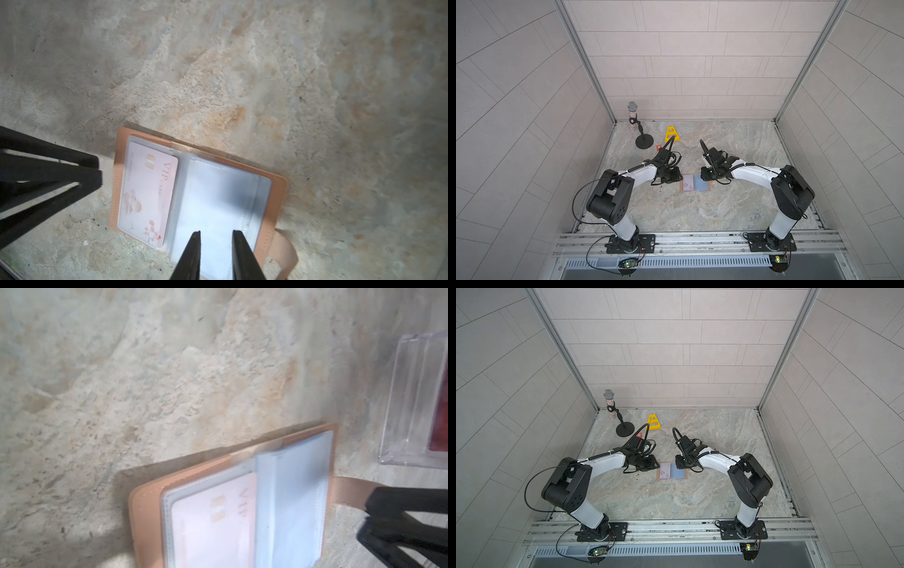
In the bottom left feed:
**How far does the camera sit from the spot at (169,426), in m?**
0.102 metres

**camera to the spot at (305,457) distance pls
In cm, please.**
16.4 centimetres

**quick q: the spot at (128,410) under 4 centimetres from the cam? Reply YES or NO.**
NO

